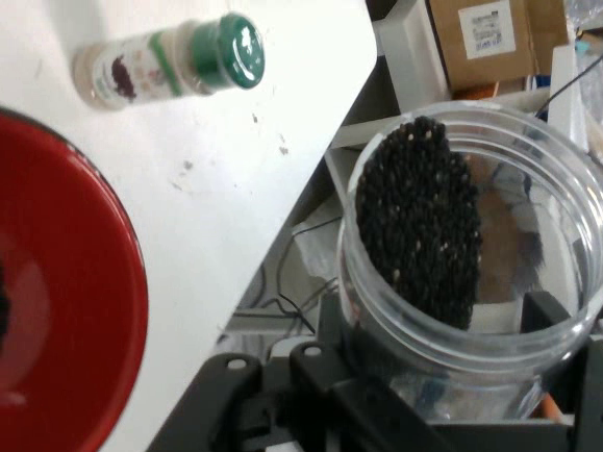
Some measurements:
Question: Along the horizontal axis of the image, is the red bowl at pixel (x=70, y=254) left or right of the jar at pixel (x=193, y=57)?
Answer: Left.

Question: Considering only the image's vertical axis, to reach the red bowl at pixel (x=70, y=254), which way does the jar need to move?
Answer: Down.

